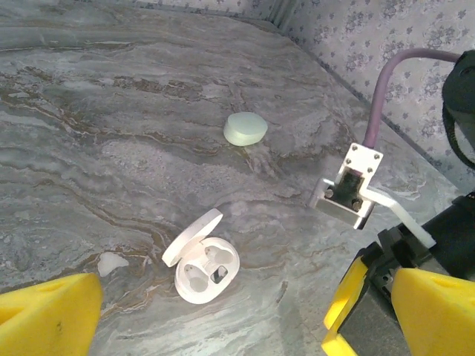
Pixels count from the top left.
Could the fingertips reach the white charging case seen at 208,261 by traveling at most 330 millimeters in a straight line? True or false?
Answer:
True.
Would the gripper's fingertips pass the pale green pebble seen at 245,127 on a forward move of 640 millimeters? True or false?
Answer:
True.
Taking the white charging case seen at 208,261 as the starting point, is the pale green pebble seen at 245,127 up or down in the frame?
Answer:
Up.
